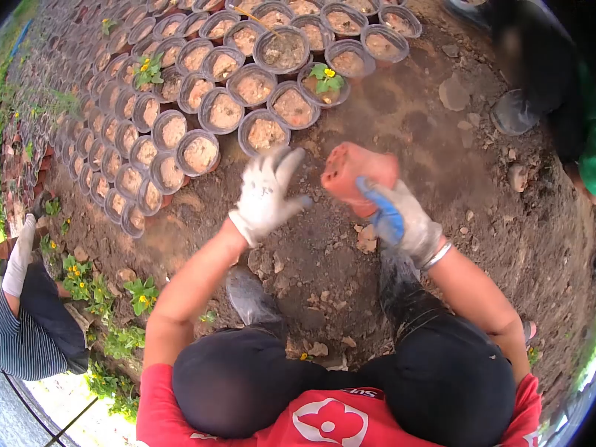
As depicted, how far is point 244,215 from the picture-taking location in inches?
13.45

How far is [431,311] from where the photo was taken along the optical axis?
28.6cm

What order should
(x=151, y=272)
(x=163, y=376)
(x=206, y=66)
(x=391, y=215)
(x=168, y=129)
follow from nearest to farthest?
(x=163, y=376)
(x=391, y=215)
(x=206, y=66)
(x=168, y=129)
(x=151, y=272)

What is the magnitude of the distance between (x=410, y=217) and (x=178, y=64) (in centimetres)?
55.8

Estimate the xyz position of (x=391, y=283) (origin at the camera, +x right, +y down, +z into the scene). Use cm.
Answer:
(19.8, 12.3, 44.0)

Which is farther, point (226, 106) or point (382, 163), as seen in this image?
point (226, 106)

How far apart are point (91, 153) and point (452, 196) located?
3.318ft

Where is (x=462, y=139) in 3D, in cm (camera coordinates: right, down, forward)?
(40.3, -20.9, 42.0)

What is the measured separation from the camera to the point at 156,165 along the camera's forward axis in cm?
45.4

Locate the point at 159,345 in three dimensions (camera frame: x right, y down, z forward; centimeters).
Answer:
(-17.7, 15.7, 22.2)

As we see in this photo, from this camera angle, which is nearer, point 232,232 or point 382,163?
point 382,163

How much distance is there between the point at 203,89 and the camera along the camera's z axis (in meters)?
0.418

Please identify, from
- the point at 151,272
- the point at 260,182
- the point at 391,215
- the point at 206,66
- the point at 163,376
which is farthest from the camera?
the point at 151,272

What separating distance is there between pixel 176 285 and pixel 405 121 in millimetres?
550

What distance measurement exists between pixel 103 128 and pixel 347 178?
0.663m

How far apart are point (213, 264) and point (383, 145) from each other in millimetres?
418

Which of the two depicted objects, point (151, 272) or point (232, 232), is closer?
point (232, 232)

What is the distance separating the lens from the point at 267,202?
1.091 feet

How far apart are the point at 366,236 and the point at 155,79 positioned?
0.618 m

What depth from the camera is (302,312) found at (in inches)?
20.83

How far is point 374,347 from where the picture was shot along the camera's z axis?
546 millimetres

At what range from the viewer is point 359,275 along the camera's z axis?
19.56 inches

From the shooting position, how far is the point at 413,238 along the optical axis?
0.258 meters
